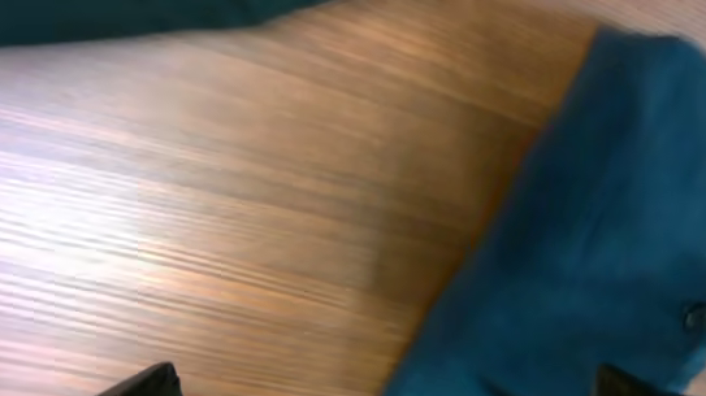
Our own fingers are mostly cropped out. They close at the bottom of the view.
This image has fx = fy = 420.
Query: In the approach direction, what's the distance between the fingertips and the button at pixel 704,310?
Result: 17.4 cm
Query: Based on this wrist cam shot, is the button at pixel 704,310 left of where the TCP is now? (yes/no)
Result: no
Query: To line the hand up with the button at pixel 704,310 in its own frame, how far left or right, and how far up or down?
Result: 22.6 cm right, 10.8 cm down
